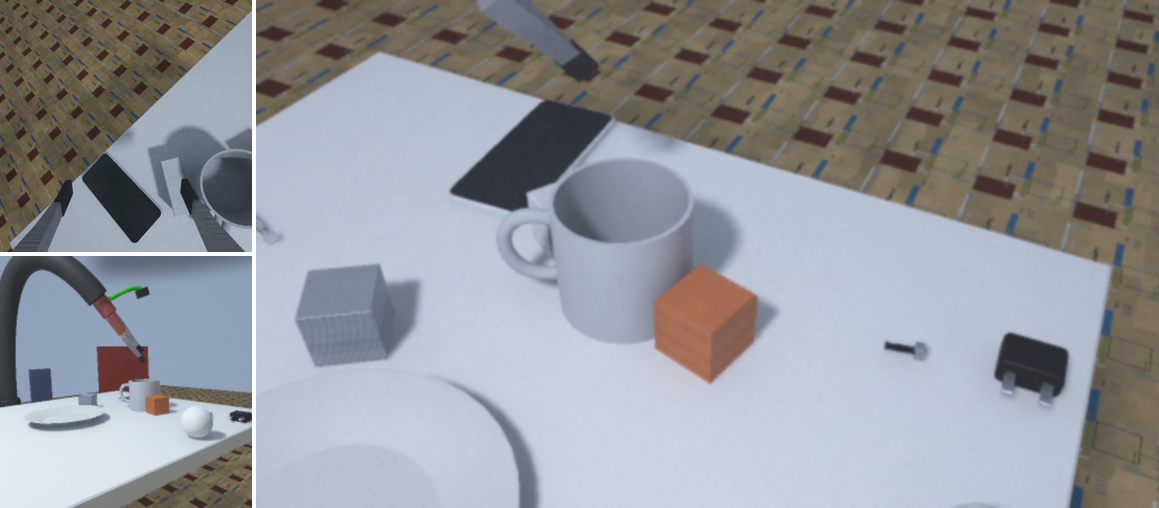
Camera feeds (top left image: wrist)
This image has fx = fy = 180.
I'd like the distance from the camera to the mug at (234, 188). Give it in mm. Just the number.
273
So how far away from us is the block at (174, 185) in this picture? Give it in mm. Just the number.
262
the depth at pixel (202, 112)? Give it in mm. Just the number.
323
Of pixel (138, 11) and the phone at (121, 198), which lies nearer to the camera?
phone at (121, 198)
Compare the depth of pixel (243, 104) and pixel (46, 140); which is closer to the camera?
pixel (243, 104)
